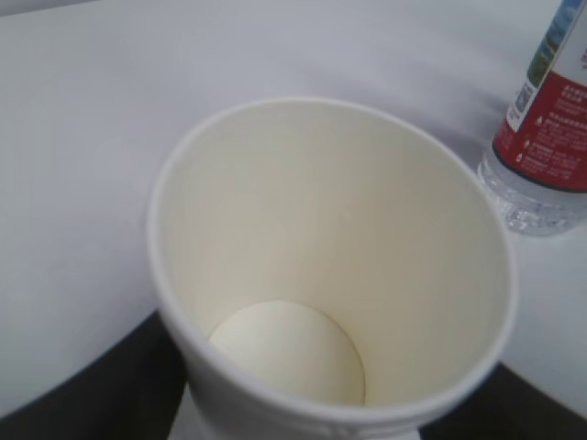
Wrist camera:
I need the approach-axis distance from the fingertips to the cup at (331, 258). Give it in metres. 0.026m
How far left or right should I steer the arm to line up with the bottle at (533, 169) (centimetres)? Right: 11.5cm
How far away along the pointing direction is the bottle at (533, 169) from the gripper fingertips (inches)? 4.5in
